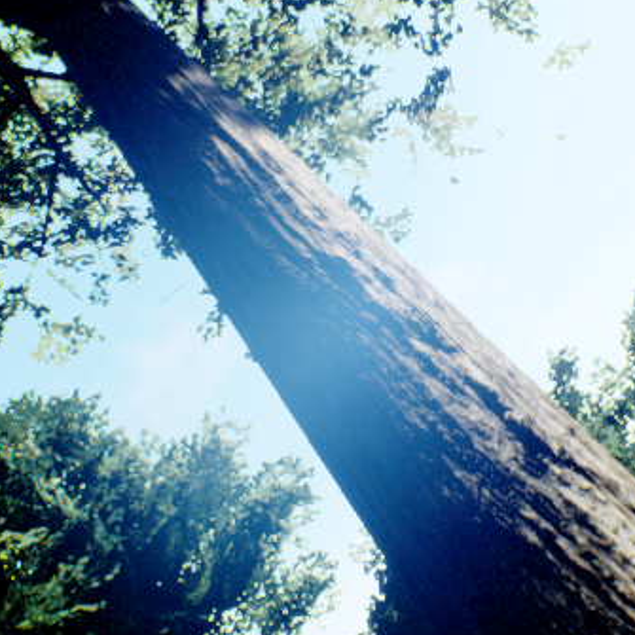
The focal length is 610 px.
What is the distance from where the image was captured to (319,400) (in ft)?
5.17

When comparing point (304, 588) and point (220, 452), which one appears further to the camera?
point (220, 452)

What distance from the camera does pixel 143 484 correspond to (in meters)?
39.8

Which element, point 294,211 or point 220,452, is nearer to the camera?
point 294,211

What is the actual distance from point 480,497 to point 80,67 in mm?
2803

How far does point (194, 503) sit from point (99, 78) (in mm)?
39010

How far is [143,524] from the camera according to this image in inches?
1608

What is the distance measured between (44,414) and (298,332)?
4256 centimetres

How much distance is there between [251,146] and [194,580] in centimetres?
4348

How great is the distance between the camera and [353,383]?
149 centimetres

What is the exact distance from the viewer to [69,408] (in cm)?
4012

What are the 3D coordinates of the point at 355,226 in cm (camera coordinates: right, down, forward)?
(13, -28, 185)

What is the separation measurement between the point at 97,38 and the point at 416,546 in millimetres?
2713

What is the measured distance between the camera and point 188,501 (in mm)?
42780

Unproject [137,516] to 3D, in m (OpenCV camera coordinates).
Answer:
(-10.44, 11.85, 40.41)

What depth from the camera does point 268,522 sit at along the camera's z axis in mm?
39447

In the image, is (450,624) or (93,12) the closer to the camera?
(450,624)

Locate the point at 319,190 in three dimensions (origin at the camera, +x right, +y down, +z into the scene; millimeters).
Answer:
(16, -423, 1999)

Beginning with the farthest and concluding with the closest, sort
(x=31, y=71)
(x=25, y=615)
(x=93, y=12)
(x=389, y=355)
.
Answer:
(x=25, y=615), (x=31, y=71), (x=93, y=12), (x=389, y=355)

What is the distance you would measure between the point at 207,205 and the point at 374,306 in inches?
31.1

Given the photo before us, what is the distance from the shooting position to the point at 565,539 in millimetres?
1116

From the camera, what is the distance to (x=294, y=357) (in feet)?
5.45

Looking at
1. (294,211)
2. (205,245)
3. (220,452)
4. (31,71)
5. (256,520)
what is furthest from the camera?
(220,452)
